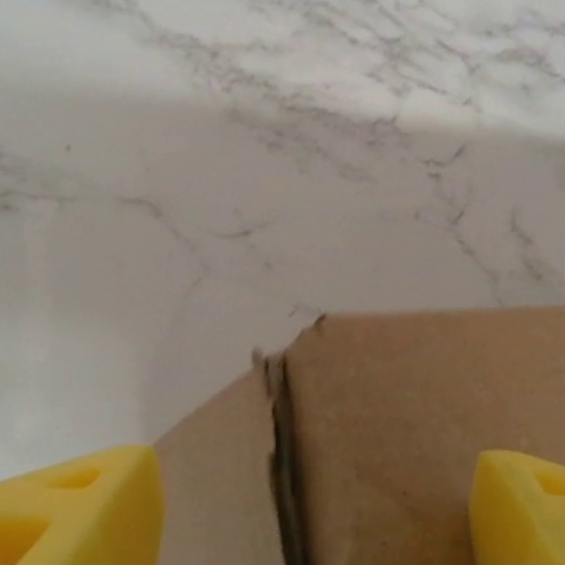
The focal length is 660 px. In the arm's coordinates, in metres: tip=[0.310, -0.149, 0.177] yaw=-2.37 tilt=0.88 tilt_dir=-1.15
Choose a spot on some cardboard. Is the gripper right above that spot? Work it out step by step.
Cardboard: pixel (316, 549)
Spot straight below the gripper: (309, 482)
Offset right in the picture ≈ 0.002 m
Offset up in the picture ≈ -0.011 m
Picture right, in the arm's axes = (cos(yaw), sin(yaw)) = (cos(-2.37), sin(-2.37)) = (-0.717, -0.697)
Picture up, in the arm's axes = (-sin(yaw), cos(yaw)) = (0.697, -0.717)
Move = offset right × picture right + offset up × picture up = 0.002 × (-0.717, -0.697) + (-0.011) × (0.697, -0.717) = (-0.009, 0.006) m
Goal = tip + move = (0.310, -0.149) + (-0.009, 0.006) = (0.301, -0.143) m
Distance to move = √((-0.009)² + 0.006²) = 0.011 m
Lined up (within 0.02 m)? 0.011 < 0.02, so yes
